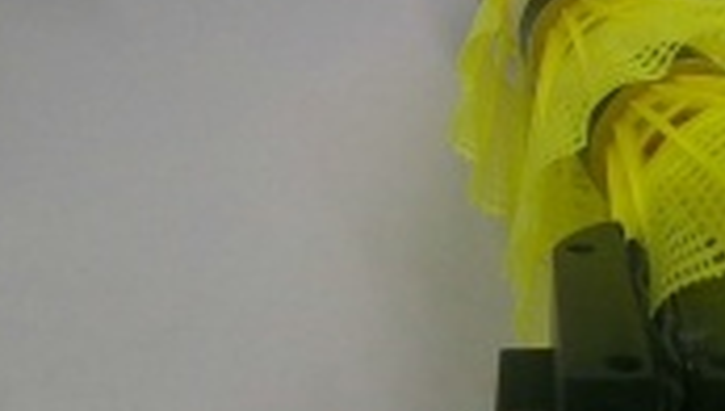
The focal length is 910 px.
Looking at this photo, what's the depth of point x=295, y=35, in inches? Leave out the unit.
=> 8.1
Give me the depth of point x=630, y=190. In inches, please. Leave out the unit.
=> 4.3
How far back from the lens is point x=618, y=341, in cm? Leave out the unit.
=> 7.8
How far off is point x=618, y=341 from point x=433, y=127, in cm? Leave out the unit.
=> 10.7
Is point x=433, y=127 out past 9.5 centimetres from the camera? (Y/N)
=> Y
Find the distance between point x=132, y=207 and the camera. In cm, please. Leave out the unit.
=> 17.6
